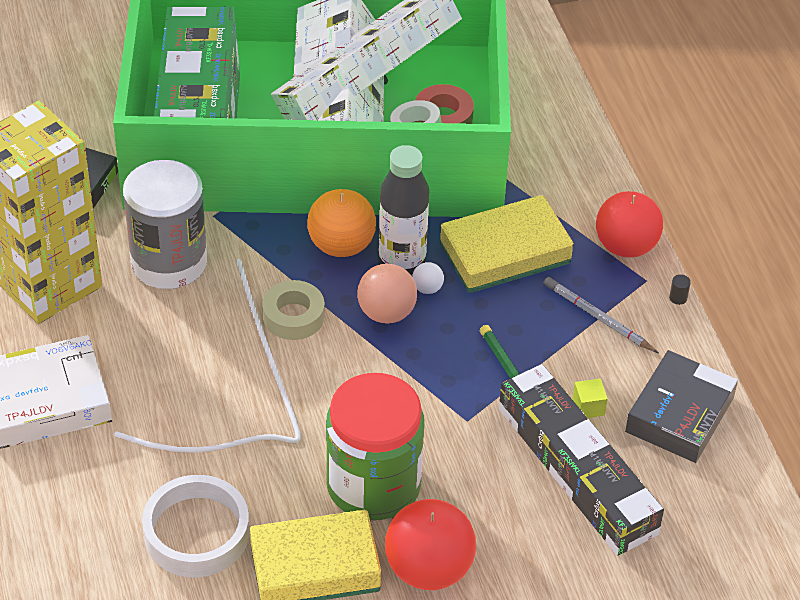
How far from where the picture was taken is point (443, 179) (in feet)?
6.696

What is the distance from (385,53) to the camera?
6.829 feet

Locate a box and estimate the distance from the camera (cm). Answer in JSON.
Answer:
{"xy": [681, 406], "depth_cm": 189.4}

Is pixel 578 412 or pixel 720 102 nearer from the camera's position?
pixel 578 412

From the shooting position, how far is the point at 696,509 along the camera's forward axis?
1854 mm

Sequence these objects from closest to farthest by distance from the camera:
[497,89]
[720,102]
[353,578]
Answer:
[353,578] → [497,89] → [720,102]

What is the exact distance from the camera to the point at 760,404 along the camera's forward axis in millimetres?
3113

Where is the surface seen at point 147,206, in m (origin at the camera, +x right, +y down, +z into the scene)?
(-0.234, -0.087, 1.929)

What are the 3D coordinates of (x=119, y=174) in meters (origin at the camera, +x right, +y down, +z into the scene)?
(-0.275, -0.123, 2.039)

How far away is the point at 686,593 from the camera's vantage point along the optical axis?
5.893 feet

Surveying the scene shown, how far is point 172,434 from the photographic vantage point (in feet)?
6.215

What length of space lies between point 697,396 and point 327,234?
38.7cm

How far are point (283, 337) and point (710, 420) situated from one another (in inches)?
16.05

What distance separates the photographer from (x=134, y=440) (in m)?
1.884

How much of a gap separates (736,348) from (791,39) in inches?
28.64

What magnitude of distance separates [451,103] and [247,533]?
577 millimetres

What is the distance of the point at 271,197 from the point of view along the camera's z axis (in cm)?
206.2

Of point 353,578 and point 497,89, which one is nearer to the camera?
point 353,578
